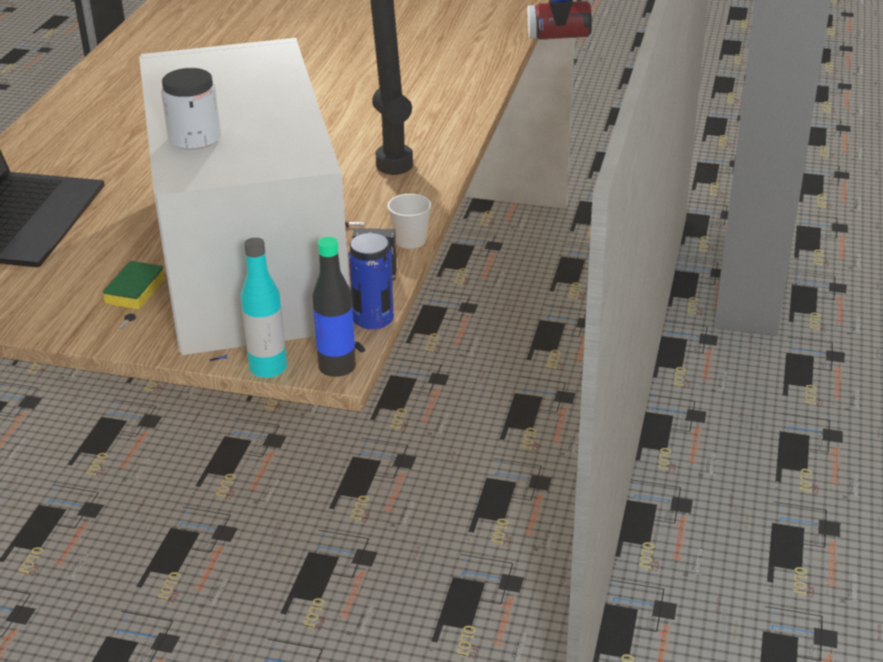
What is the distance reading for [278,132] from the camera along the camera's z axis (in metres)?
2.182

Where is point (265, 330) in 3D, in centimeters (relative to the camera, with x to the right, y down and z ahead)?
(-27.0, -0.1, 209.3)

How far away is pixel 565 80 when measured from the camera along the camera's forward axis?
381.0 cm

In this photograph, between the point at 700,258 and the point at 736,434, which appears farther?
the point at 700,258

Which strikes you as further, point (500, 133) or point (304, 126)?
point (500, 133)

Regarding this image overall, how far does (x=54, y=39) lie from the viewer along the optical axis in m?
5.101

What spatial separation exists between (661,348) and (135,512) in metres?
1.365

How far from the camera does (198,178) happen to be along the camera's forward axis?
206.3cm

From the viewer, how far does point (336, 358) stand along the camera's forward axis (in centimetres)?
212.3

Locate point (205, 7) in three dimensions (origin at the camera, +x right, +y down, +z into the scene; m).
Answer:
(-0.580, -0.796, 3.359)

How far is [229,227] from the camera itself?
2.083 m

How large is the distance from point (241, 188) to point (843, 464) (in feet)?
5.551

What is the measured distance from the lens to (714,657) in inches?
104.65

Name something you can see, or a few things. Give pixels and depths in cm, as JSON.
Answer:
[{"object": "jar", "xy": [548, 27], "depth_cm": 267.6}, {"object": "bottle", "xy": [262, 315], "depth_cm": 207.6}]

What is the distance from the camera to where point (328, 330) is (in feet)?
6.866

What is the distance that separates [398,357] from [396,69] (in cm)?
106.7

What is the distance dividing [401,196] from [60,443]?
4.028 feet

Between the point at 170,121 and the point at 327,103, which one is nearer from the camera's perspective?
the point at 170,121
